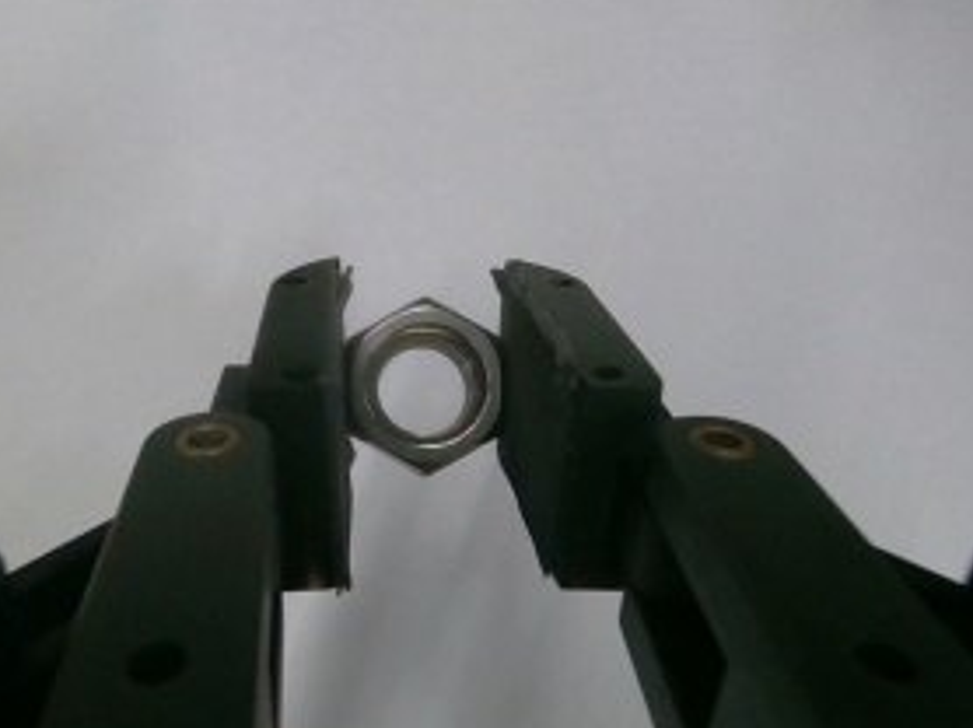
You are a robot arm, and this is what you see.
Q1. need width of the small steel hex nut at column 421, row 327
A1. 2.2 cm

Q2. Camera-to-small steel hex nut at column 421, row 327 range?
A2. 10.1 cm

